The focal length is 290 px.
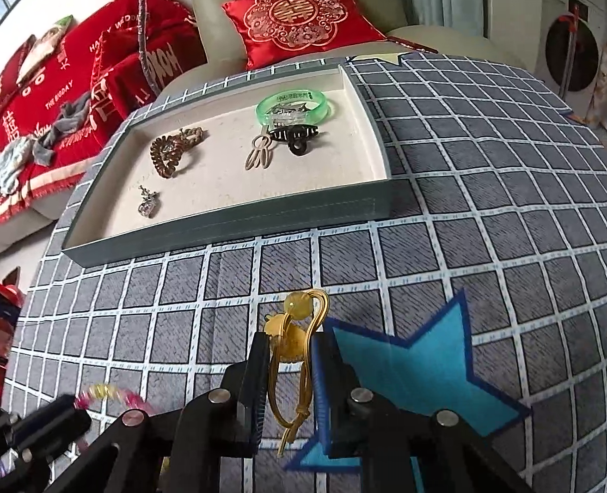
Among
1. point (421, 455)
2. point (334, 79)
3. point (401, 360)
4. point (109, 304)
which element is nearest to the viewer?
point (421, 455)

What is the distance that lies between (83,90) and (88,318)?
1.632m

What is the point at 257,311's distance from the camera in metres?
0.166

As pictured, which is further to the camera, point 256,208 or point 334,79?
point 334,79

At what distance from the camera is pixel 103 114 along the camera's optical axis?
680mm

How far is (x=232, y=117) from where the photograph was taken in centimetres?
30.6

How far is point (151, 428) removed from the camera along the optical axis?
6.0cm

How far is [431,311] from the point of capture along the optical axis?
146mm

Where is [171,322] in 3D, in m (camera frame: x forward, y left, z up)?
(0.173, 0.089, -0.050)

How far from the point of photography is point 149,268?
20.5cm

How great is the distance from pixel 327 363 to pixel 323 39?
836 millimetres

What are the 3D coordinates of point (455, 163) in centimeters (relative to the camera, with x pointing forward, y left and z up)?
(20.5, -12.6, 7.0)

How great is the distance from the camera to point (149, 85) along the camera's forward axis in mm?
642

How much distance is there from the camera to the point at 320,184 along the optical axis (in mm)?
212

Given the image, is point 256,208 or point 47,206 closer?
point 256,208

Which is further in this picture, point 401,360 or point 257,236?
point 257,236

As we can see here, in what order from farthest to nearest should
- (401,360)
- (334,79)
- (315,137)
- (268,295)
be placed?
(334,79)
(315,137)
(268,295)
(401,360)

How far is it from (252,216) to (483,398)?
0.174 metres

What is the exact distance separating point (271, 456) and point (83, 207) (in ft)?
0.953

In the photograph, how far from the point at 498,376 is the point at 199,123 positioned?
1.271ft

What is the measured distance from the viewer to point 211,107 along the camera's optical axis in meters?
0.312

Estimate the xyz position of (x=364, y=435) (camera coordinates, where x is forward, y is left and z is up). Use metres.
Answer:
(0.062, -0.017, -0.049)

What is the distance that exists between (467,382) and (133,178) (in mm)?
363
